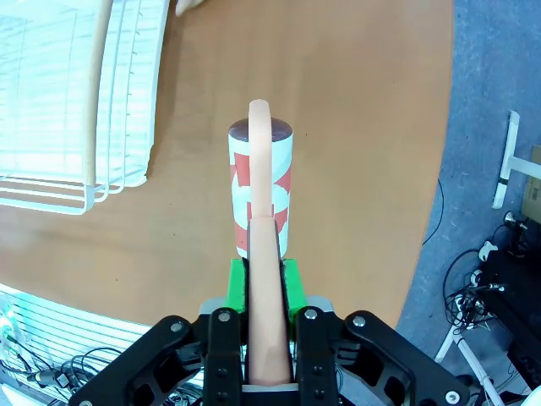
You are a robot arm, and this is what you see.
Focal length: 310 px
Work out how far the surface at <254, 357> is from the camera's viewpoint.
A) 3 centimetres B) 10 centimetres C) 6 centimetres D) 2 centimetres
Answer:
B)
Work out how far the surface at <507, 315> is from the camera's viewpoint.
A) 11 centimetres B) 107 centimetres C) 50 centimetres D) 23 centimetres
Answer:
B)
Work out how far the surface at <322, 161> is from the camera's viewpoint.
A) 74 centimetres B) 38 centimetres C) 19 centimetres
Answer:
B)
